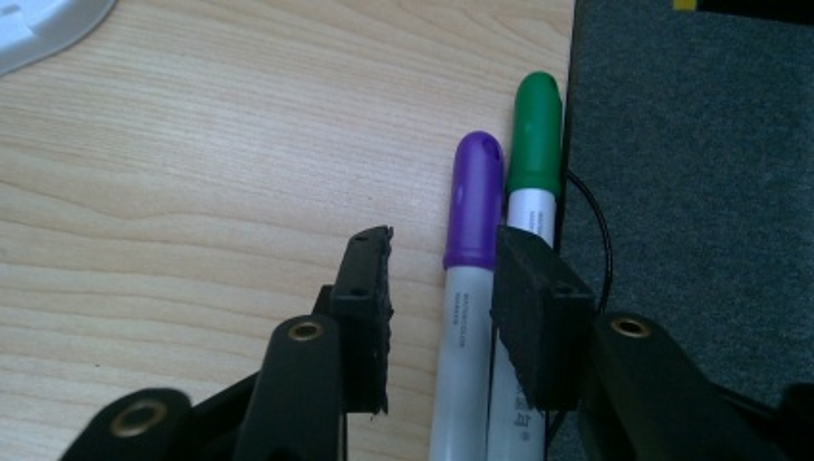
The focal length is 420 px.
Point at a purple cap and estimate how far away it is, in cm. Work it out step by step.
Position in the image: (477, 200)
Edges: (452, 199), (500, 204)
Apparent size = √((500 − 452)² + (204 − 199)²) = 48 px
True size ≈ 1.5 cm
Depth = focal length × true size / apparent size = 420 × 1.5 / 48 = 13.1 cm
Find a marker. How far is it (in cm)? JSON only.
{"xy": [461, 379], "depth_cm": 11.2}
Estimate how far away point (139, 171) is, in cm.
15.1
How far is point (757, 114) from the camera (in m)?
0.921
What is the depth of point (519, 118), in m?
0.142
